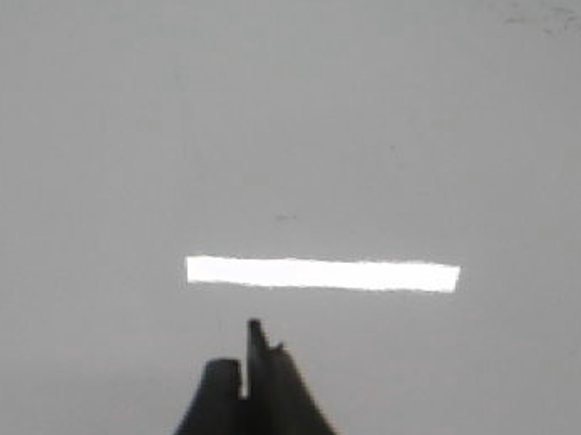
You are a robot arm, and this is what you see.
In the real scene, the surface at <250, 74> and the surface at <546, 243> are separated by 140 millimetres, point to point.
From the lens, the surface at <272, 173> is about 344 millimetres away.
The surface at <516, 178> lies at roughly 348 millimetres from the camera.
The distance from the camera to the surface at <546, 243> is 345 millimetres.
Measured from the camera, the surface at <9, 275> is 335 millimetres away.
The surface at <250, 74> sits 348 millimetres from the camera.
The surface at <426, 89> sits 351 millimetres from the camera.
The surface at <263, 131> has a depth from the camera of 346 millimetres.
